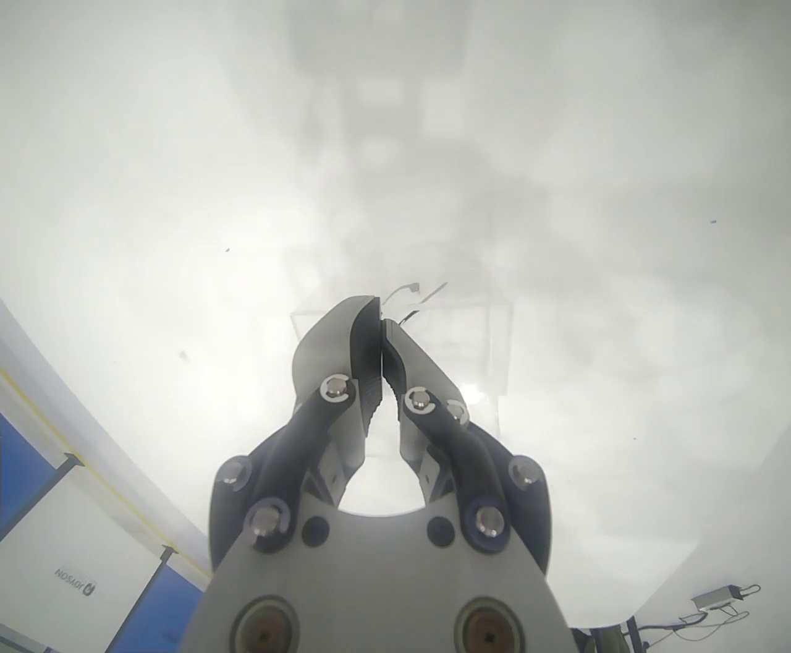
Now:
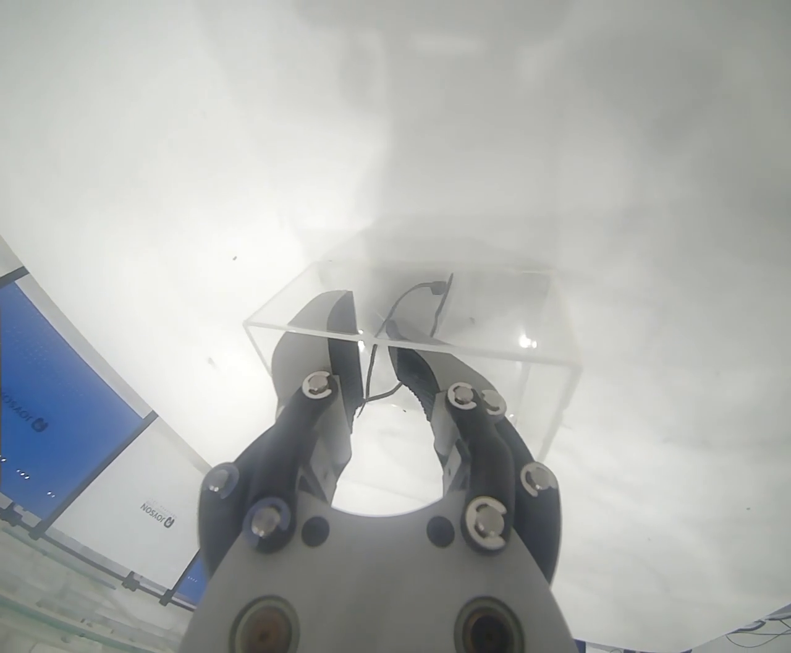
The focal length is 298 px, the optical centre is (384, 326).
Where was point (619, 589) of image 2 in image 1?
[557, 548]
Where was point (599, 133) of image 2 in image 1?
[487, 168]
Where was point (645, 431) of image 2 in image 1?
[544, 376]
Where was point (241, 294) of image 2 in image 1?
[228, 285]
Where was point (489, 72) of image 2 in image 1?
[423, 130]
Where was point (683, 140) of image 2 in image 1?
[533, 171]
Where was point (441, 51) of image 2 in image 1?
[395, 116]
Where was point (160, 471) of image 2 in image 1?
[76, 530]
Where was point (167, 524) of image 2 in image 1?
[86, 592]
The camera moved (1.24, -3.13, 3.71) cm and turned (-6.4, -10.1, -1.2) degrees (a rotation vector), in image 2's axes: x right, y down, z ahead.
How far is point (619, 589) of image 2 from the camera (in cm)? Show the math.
Match in image 1: (557, 548)
Lens distortion: too large to triangulate
Depth ≈ 22.1 cm
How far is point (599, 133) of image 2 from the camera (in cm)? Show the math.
Match in image 1: (487, 168)
Lens distortion: too large to triangulate
Depth ≈ 7.0 cm
